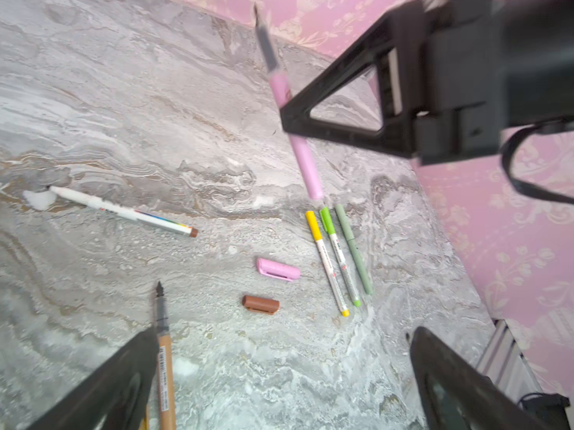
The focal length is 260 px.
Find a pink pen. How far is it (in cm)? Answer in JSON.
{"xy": [277, 78], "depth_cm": 17.2}
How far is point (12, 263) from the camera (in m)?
0.197
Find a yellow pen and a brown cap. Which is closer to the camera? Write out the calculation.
Yellow pen: at (308, 214), depth ≈ 38.9 cm
Brown cap: at (257, 304), depth ≈ 28.3 cm
Comparison: 28.3 < 38.9
Closer: brown cap
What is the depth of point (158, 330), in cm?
22.3
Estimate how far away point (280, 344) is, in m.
0.290
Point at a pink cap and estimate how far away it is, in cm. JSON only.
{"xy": [272, 269], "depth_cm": 31.2}
